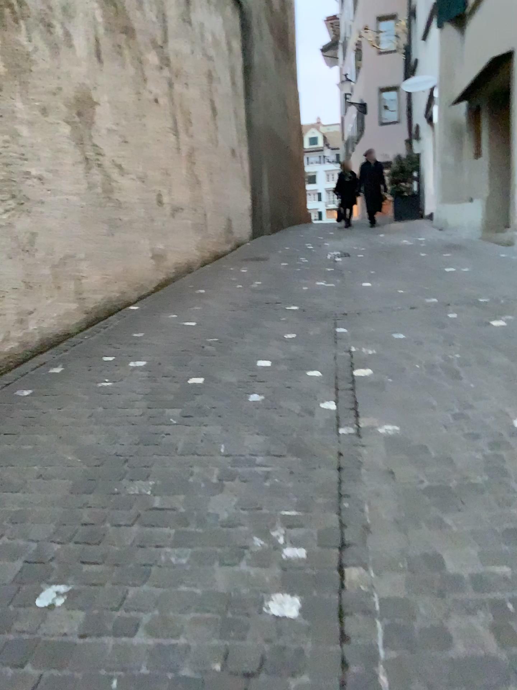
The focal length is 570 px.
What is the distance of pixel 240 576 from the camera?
1765 millimetres

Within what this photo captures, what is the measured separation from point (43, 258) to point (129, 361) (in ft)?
3.60

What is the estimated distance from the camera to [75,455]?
2623 mm

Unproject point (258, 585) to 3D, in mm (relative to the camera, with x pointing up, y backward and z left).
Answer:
(-750, -1728, -3)

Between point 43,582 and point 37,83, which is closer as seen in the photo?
point 43,582

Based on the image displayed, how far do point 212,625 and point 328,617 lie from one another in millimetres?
323

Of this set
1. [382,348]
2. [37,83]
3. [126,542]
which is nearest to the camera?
[126,542]

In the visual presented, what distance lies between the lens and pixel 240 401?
317cm

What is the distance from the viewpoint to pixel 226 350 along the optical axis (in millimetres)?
4082

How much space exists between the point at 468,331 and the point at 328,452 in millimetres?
2028

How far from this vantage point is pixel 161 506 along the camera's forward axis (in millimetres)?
2174

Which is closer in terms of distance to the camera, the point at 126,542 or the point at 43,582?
the point at 43,582

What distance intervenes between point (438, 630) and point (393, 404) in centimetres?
157

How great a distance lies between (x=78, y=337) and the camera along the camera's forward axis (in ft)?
15.4

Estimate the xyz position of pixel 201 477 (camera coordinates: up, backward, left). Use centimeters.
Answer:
(-58, -238, 23)

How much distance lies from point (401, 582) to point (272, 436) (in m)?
1.12

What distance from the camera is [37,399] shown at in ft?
11.0

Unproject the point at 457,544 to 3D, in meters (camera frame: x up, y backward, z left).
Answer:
(-0.67, -1.85, -0.65)

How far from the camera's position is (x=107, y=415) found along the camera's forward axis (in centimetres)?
306

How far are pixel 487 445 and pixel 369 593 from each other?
1089mm

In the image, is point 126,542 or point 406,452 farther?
point 406,452

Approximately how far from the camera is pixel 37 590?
1.75 m

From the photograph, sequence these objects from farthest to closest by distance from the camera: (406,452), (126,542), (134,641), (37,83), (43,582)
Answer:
(37,83), (406,452), (126,542), (43,582), (134,641)
